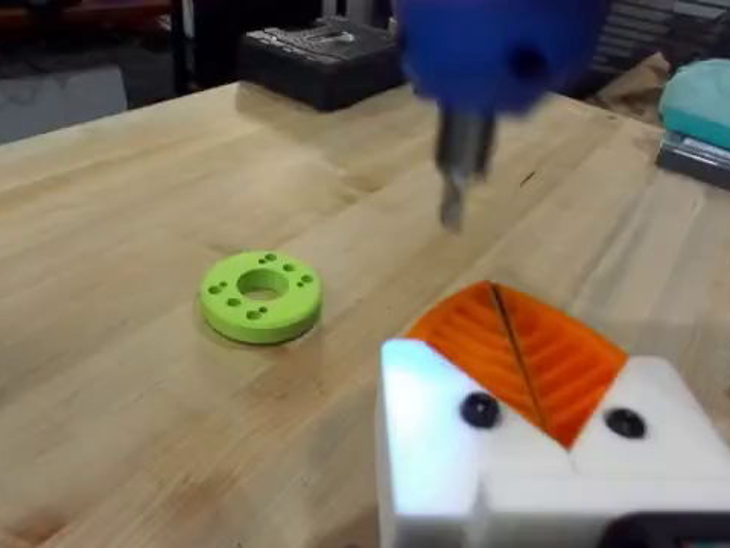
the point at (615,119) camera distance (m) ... 0.87
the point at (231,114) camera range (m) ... 0.69
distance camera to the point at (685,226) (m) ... 0.61
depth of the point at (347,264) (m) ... 0.48
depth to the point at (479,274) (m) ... 0.49
